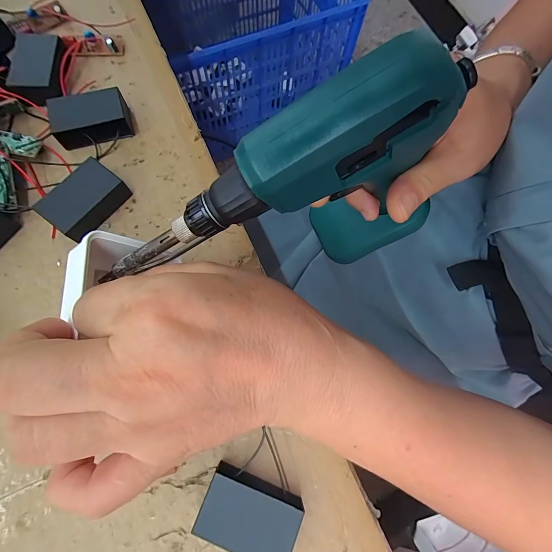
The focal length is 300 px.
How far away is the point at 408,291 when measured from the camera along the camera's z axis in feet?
1.05

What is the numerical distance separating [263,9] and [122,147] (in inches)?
54.95

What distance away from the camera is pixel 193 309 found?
101mm

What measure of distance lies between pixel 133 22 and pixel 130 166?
5.13 inches

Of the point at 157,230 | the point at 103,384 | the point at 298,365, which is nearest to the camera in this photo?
the point at 103,384

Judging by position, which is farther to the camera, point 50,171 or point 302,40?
point 302,40

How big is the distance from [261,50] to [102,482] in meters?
0.96

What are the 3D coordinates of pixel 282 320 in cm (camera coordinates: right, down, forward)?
(0.3, 1.8, 11.8)

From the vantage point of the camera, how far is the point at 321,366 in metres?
0.12

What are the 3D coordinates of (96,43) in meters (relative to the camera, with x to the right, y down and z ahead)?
(-0.141, -0.183, 0.234)

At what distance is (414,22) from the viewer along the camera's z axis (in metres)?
1.42

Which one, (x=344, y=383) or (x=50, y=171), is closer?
(x=344, y=383)

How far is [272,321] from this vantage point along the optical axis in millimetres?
116

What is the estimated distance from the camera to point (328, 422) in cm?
12.7

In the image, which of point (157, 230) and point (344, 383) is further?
point (157, 230)

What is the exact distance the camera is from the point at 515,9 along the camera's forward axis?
0.24 metres

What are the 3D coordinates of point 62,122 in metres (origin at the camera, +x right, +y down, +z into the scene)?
(-0.142, -0.102, 0.198)

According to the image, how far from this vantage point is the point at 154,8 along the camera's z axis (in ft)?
3.34

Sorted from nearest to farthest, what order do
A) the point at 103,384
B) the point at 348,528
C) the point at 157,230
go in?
the point at 103,384, the point at 348,528, the point at 157,230

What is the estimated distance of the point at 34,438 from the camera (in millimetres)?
90

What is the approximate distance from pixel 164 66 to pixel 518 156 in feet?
0.84

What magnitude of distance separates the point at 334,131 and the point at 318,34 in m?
0.96

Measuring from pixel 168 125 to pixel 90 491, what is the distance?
22.1 cm
